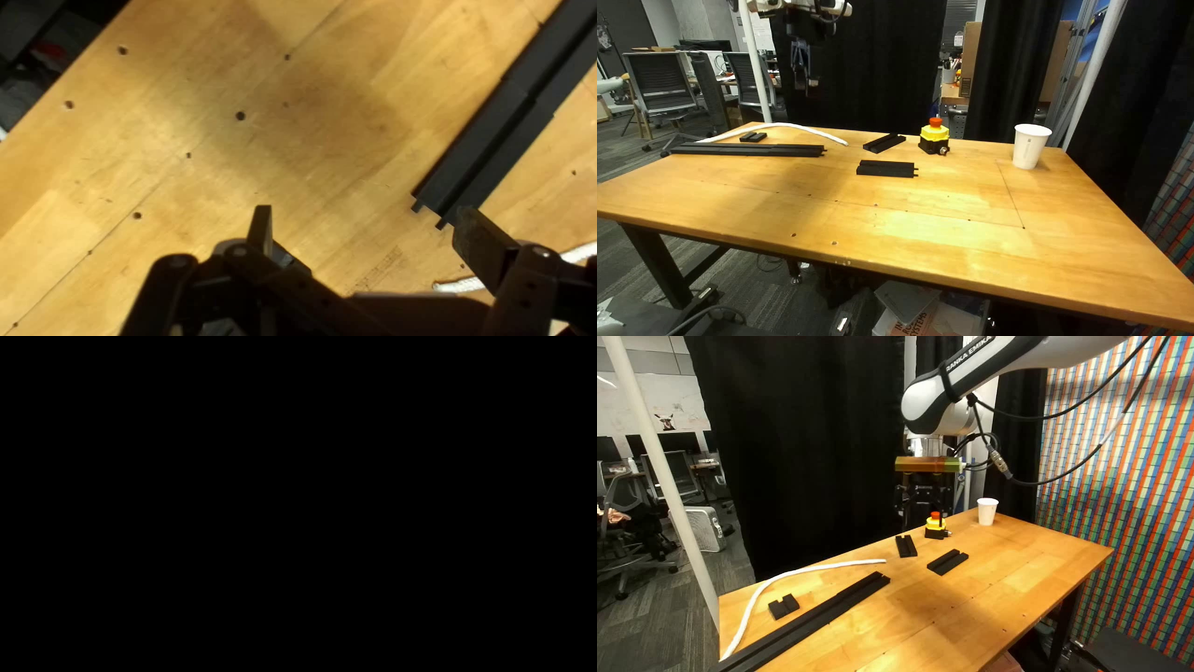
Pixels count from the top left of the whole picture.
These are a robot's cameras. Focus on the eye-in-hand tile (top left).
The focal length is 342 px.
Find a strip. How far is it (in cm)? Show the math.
Location: (466, 153)
Edges: (490, 93), (540, 132)
Apparent size = sqrt((540 - 490)^2 + (132 - 93)^2) = 63 px
Real size: about 7.1 cm
Distance = focal length * real size / apparent size = 342 * 7.1 / 63 = 38.5 cm
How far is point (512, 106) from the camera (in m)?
0.36
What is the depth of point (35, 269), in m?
0.39
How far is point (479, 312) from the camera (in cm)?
8.8
